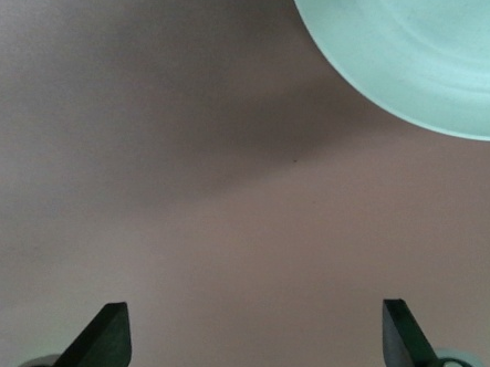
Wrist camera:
1. How far apart are the fingertips and the pale green plate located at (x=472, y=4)?
(1) 12 in
(2) 36 in
(3) 21 in
(4) 7 in
(4) 7 in
